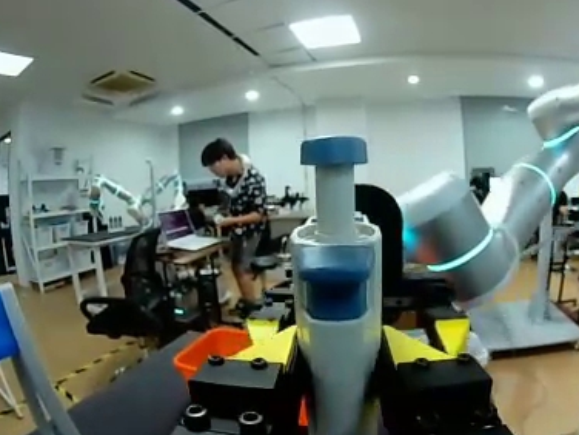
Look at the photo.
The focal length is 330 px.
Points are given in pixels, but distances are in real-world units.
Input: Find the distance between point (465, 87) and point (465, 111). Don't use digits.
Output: sixty centimetres
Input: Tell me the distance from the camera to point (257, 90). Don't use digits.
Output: four hundred thirty-eight centimetres
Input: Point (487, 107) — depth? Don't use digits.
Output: four hundred thirty-seven centimetres
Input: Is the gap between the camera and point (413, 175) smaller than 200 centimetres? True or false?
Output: false
